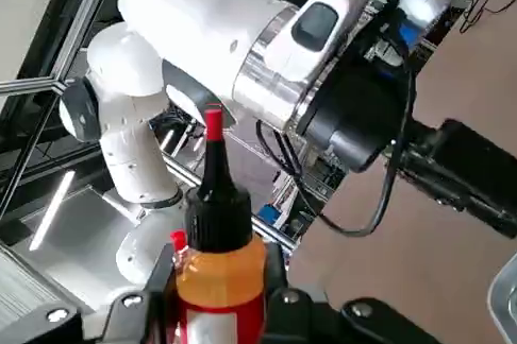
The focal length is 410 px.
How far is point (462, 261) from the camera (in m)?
0.455
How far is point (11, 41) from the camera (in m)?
2.848
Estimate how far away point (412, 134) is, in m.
0.260
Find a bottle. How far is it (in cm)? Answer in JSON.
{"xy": [219, 278], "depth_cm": 12.0}
